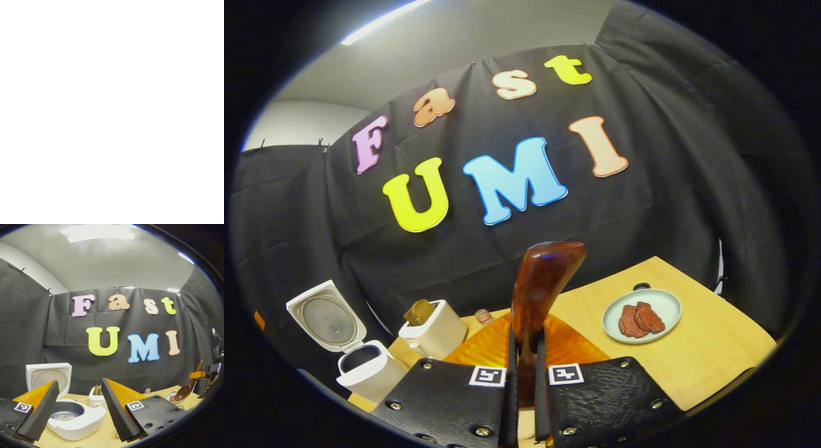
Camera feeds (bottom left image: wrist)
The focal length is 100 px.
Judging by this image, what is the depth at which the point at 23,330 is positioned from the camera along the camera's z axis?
2.163 feet

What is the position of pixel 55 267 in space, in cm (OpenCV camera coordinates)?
(-125.6, -209.5, 170.7)

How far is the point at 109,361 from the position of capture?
0.94 m

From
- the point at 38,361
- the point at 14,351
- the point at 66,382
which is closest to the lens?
the point at 66,382

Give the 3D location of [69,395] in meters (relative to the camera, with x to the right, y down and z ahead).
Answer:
(-0.349, 0.649, 0.727)

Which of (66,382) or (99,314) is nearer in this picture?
(66,382)

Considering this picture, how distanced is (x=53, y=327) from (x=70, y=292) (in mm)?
638

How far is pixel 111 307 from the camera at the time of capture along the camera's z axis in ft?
3.60

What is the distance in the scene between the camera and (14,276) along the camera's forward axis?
437 millimetres

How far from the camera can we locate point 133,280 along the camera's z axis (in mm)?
2511

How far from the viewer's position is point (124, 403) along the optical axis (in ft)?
0.26

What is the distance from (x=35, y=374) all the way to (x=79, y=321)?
0.85 metres

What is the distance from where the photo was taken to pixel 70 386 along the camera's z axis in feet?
2.76

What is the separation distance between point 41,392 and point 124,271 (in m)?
2.91

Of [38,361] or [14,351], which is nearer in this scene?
[14,351]

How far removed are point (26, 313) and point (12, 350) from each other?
0.47 meters

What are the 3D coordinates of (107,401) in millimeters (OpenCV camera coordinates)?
(3, 91, 99)

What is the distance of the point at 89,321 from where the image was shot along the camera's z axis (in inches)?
41.62

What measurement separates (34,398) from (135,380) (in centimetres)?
99.4

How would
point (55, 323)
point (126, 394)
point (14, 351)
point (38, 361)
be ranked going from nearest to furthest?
point (126, 394)
point (14, 351)
point (38, 361)
point (55, 323)

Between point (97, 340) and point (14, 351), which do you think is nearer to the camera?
point (14, 351)

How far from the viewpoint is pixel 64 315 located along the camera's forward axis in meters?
1.08

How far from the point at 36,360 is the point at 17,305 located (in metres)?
0.71
